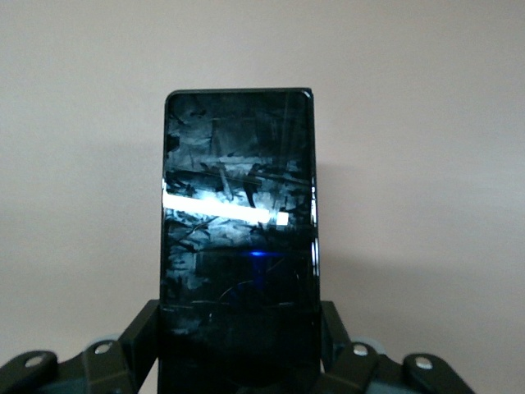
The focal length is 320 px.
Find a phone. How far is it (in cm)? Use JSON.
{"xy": [241, 326], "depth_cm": 13.6}
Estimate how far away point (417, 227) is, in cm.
26.1
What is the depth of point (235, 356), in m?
0.14
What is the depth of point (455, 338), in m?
0.26
